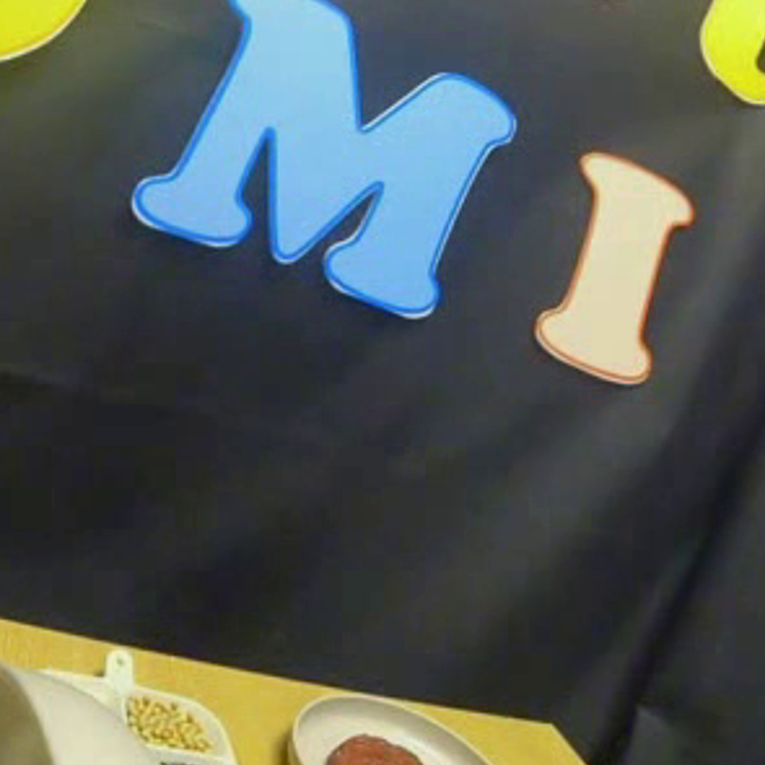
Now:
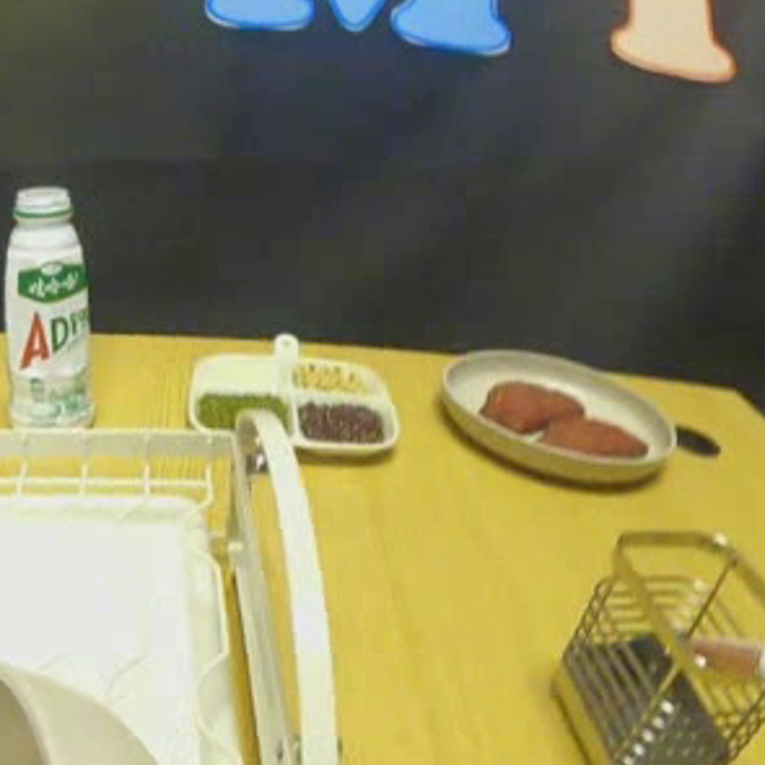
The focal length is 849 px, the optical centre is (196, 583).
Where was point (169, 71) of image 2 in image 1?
[65, 264]
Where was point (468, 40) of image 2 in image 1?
[395, 296]
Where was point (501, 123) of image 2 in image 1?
[395, 399]
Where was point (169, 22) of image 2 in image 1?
[88, 200]
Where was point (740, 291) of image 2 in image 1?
[574, 611]
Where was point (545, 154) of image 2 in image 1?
[429, 441]
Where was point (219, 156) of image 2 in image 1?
[81, 383]
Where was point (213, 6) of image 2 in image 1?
[144, 196]
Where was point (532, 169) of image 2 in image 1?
[409, 456]
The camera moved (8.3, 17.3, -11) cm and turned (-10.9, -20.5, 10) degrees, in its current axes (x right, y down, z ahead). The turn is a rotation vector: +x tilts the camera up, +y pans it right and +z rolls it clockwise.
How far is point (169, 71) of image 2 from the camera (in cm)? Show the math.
Same point in image 1: (65, 264)
Lens distortion: too large to triangulate
Estimated depth ≈ 72.7 cm
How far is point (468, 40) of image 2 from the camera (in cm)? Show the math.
Same point in image 1: (395, 296)
Lens distortion: too large to triangulate
Estimated depth ≈ 71.5 cm
